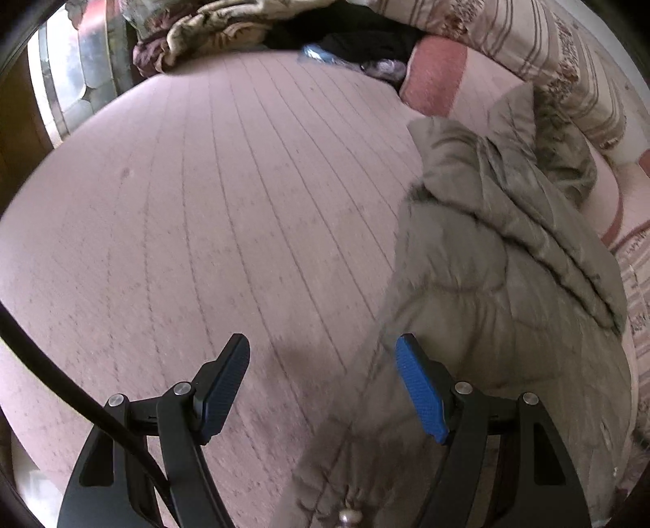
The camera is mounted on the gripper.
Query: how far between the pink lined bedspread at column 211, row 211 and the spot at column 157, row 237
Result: 1.9 inches.
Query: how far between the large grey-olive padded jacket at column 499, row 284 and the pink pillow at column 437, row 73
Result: 19.0 inches.
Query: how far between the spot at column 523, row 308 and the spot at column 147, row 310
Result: 11.1 inches.
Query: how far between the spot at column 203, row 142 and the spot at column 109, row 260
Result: 6.3 inches.
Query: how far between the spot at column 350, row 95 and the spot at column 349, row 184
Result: 9.7 inches.
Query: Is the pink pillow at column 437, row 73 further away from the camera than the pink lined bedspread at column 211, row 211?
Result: Yes.
